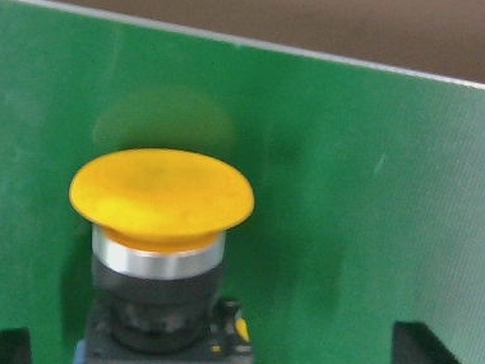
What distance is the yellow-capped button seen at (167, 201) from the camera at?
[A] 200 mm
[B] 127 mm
B
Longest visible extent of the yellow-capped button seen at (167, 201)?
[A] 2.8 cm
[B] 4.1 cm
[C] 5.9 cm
B
